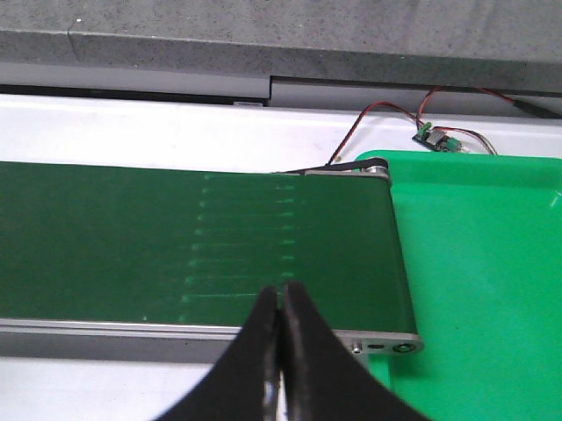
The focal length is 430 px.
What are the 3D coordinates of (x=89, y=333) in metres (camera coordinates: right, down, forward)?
(-0.130, 0.092, 0.299)

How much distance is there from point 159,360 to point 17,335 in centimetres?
10.2

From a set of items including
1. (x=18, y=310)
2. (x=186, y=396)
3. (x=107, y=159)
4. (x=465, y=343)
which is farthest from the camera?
(x=107, y=159)

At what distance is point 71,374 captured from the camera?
33.7cm

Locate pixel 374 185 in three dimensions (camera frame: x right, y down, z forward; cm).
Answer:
(8.6, -1.3, 38.8)

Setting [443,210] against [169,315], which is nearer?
[169,315]

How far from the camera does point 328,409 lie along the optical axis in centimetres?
6.1

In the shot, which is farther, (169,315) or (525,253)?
(525,253)

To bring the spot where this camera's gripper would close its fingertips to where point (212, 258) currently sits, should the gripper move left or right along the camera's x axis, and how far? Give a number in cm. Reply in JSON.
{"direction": "left", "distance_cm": 5.3}

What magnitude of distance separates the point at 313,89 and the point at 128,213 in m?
0.300

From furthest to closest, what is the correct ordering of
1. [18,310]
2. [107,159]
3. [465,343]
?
[107,159], [465,343], [18,310]

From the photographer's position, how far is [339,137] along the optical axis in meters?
0.532

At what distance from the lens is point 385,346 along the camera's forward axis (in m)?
0.303

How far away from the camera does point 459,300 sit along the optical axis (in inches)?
15.32

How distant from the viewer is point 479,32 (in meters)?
0.528

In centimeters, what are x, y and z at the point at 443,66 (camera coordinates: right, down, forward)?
(18.8, -15.3, 49.7)

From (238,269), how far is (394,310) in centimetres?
11.8

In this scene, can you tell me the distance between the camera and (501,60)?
1.606ft

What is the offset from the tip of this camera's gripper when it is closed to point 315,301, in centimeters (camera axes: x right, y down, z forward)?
(2.4, 4.1, 19.7)

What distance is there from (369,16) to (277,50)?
140mm

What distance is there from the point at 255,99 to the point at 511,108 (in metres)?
0.335

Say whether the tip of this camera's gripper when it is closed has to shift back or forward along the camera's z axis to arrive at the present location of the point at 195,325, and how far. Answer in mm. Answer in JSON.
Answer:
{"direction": "forward", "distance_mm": 181}

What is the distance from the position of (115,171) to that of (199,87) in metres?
0.214

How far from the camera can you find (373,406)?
2.43 inches

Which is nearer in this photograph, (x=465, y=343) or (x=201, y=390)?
(x=201, y=390)

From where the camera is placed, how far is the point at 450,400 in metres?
0.334

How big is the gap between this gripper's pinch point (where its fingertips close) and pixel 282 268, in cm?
21.5
